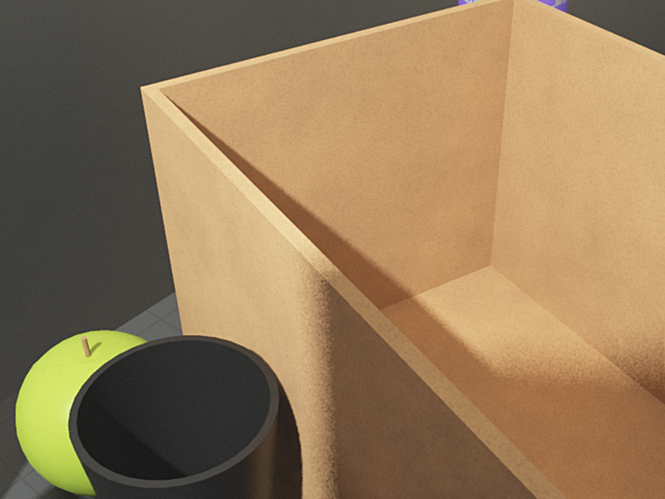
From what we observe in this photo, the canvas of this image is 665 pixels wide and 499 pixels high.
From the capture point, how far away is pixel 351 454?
0.29m

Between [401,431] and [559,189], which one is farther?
[559,189]

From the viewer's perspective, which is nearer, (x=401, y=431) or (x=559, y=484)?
(x=401, y=431)

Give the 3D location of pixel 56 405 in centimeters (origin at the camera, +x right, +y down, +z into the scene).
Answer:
(-11.6, 6.5, 37.0)

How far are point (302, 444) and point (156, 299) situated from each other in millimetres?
1202

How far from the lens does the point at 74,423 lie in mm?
310

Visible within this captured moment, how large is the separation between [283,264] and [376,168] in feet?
0.58

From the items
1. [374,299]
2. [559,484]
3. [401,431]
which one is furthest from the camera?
[374,299]

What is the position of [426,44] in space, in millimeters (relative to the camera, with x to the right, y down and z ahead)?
(45, -99, 428)

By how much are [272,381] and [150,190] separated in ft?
4.96

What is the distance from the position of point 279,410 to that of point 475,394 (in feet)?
0.47

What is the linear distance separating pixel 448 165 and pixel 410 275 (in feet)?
0.23

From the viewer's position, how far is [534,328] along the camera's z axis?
490 millimetres

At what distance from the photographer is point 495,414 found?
17.25 inches

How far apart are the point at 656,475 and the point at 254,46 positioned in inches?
82.80

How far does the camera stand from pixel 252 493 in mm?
312

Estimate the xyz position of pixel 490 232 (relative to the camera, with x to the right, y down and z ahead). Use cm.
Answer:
(9.3, -1.0, 52.3)

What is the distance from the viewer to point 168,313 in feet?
1.69

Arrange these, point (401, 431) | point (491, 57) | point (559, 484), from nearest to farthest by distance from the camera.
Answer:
point (401, 431) → point (559, 484) → point (491, 57)

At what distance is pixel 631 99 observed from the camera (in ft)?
1.29

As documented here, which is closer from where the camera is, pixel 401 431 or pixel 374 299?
pixel 401 431

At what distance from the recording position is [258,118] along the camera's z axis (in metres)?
0.40

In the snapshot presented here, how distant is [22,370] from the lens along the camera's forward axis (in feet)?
4.48
